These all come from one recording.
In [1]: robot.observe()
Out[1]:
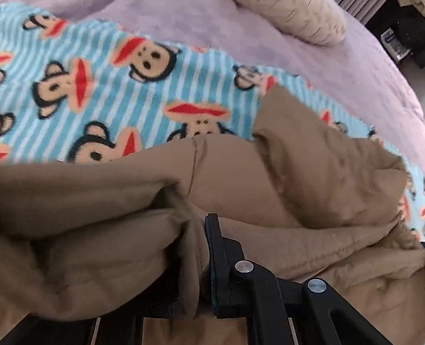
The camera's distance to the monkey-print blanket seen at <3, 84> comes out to 16cm.
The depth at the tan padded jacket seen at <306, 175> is 19cm.
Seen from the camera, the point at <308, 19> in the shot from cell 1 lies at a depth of 36cm.
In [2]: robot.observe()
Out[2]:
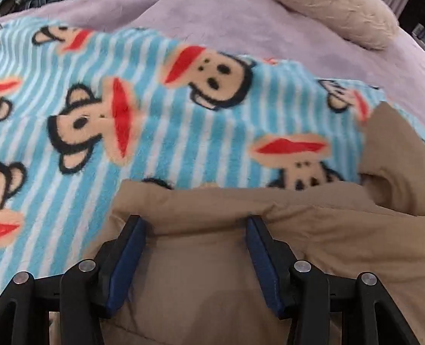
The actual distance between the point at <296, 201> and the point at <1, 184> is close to 19cm.
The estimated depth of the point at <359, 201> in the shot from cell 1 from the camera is 20cm.
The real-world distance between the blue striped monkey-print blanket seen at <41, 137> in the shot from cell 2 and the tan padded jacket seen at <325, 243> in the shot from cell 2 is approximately 19cm.
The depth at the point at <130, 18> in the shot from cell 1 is 27cm.
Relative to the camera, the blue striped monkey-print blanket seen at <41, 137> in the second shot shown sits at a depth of 13cm.
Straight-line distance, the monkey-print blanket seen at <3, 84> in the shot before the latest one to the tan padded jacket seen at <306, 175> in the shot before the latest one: 32cm.
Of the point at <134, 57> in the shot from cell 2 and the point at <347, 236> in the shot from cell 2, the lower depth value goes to the point at <347, 236> in the shot from cell 2.
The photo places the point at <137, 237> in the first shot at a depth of 7cm.
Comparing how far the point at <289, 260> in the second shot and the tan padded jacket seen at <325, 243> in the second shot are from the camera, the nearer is the point at <289, 260> in the second shot.
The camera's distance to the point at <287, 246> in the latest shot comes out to 9cm.
